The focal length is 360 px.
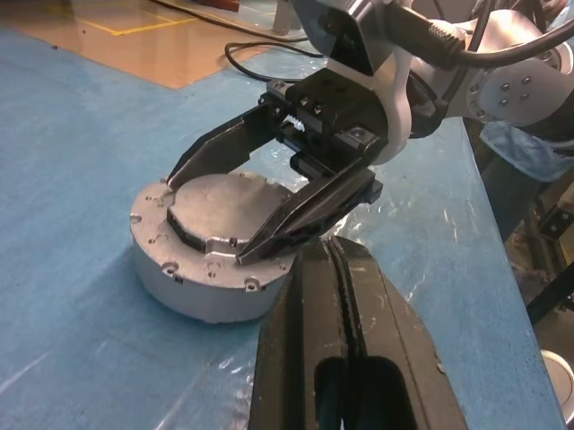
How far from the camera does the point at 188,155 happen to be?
183 millimetres

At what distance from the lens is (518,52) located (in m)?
0.125

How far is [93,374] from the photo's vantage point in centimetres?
14.1

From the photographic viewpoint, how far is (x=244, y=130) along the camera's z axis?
19.6cm

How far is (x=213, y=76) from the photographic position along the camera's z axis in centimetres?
45.1

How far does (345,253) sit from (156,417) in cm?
10.8

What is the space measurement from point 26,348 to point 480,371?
21.7 cm

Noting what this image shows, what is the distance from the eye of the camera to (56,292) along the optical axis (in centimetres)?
16.6

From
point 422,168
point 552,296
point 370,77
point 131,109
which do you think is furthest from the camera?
point 552,296

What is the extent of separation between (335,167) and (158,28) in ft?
1.710

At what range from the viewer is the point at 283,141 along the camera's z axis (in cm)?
21.7

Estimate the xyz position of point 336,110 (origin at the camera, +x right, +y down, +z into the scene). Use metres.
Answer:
(0.024, -0.054, 0.174)

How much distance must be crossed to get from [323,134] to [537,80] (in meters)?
0.149

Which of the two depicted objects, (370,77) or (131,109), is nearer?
(370,77)

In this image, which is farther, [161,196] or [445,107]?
[445,107]

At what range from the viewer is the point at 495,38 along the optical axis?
197 mm

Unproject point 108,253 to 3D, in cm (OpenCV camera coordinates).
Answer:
(-9.8, 2.0, 19.1)
